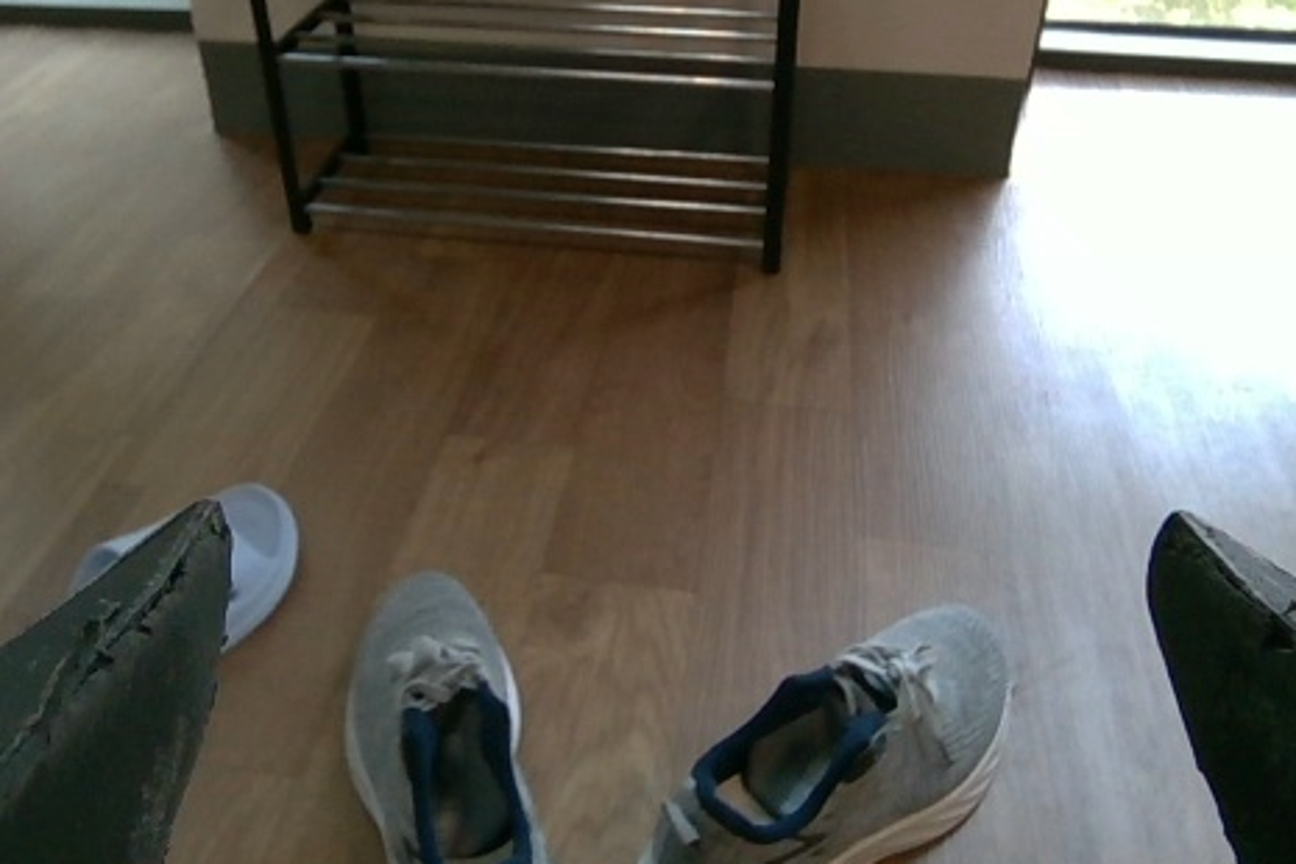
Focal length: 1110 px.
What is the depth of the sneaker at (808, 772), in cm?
56.1
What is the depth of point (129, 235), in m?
1.140
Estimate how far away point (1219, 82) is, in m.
1.497
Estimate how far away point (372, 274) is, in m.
1.083
